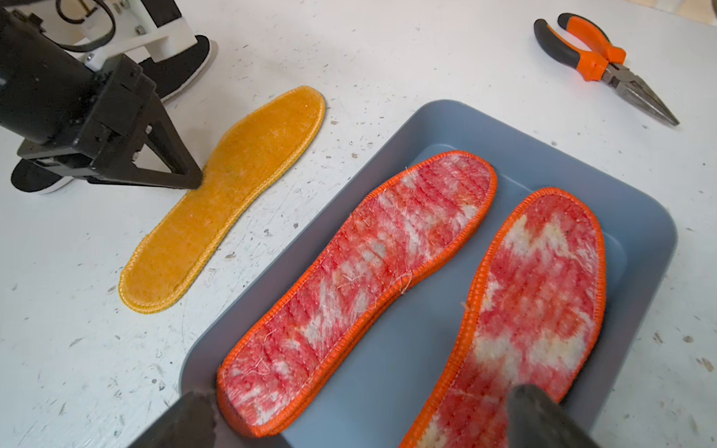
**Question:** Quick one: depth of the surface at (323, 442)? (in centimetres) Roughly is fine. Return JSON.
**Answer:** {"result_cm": 22}

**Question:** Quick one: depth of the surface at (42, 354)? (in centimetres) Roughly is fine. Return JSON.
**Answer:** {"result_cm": 26}

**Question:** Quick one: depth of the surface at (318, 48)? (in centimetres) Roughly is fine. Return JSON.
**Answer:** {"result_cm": 40}

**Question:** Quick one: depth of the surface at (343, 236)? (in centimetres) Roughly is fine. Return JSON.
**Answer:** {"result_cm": 26}

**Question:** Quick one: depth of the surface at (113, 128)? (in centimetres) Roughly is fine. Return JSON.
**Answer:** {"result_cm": 24}

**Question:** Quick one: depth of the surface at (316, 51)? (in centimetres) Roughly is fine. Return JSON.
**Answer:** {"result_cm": 40}

